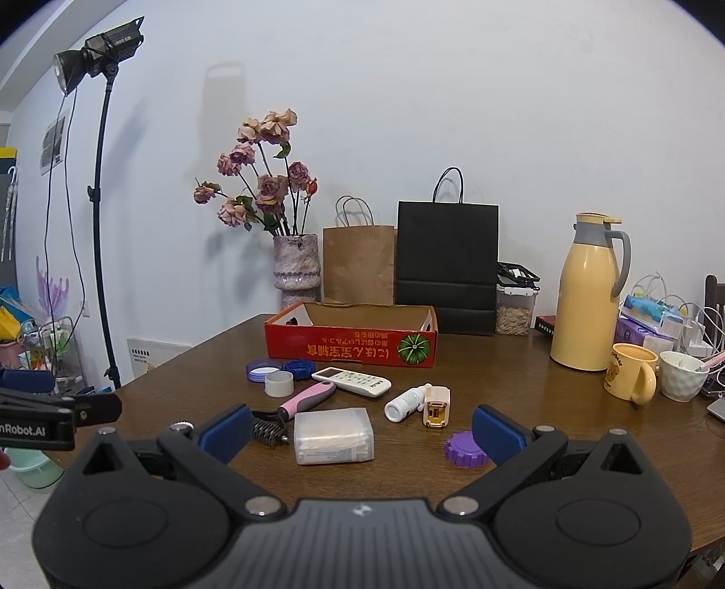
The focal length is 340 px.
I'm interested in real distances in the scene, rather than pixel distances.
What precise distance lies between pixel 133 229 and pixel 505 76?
1435mm

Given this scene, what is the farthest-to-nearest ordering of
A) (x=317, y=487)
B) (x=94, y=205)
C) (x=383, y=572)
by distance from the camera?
(x=94, y=205), (x=317, y=487), (x=383, y=572)

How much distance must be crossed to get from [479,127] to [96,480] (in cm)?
99.6

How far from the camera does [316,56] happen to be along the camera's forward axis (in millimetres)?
789

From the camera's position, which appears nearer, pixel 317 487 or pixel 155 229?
pixel 317 487

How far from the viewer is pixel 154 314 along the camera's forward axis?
1168 mm

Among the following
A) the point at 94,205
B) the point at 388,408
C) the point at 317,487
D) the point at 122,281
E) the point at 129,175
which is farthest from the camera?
the point at 122,281

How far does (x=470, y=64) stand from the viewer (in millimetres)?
710

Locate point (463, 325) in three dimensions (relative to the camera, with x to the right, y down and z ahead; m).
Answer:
(0.244, -0.005, 0.807)

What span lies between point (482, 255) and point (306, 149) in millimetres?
587

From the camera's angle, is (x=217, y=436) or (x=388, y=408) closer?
(x=217, y=436)

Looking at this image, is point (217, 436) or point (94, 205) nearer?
point (217, 436)

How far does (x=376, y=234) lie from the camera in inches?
33.79

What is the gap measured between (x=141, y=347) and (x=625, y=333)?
1662 millimetres

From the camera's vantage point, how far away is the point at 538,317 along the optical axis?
0.807 metres

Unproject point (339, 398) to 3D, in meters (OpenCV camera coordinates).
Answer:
(-0.037, 0.105, 0.493)

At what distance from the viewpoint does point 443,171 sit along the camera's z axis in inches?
32.55

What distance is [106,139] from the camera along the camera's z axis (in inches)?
39.69

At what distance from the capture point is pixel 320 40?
768 mm

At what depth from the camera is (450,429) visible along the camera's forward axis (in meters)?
0.407

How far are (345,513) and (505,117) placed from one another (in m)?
1.003

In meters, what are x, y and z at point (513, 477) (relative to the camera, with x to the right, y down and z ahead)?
(0.033, 0.034, 0.065)

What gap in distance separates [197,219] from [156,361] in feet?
2.051
